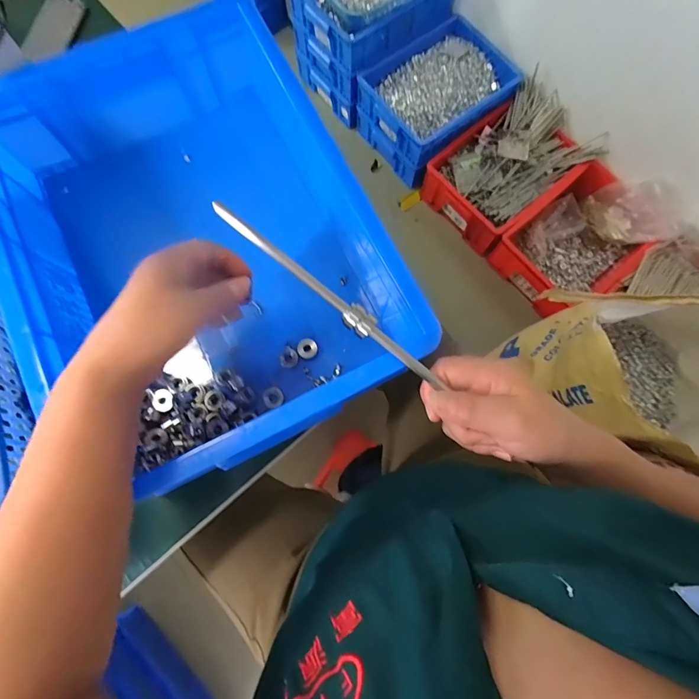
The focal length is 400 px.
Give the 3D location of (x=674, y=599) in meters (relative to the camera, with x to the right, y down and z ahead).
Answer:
(0.133, 0.102, 0.163)

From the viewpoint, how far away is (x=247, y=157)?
0.483 meters

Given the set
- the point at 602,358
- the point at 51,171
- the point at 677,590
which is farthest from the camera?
the point at 602,358

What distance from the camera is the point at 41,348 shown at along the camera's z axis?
0.320 m

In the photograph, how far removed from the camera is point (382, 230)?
33.8 cm

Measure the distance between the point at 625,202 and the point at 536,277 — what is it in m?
0.354

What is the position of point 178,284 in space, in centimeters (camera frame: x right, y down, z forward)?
(-12.2, -4.6, 28.6)

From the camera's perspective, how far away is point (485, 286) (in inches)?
51.56

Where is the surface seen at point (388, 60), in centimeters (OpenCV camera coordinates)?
(12.1, -90.4, 125.0)

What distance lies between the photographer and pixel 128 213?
0.478 metres

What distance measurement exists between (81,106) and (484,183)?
1090 mm

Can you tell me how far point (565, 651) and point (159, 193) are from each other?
21.47 inches

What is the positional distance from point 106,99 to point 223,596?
59.9 cm

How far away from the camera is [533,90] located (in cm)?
129.6

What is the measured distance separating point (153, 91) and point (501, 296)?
112.3cm

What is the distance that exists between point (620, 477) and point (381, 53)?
54.34 inches

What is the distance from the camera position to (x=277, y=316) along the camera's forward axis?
1.380 ft

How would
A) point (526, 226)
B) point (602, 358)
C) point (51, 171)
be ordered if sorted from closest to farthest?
1. point (51, 171)
2. point (602, 358)
3. point (526, 226)

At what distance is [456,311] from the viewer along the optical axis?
53.46 inches

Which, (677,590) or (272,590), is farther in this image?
(272,590)

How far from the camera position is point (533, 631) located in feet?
0.619

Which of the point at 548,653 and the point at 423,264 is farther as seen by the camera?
the point at 423,264

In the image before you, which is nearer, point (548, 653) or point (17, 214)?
point (548, 653)
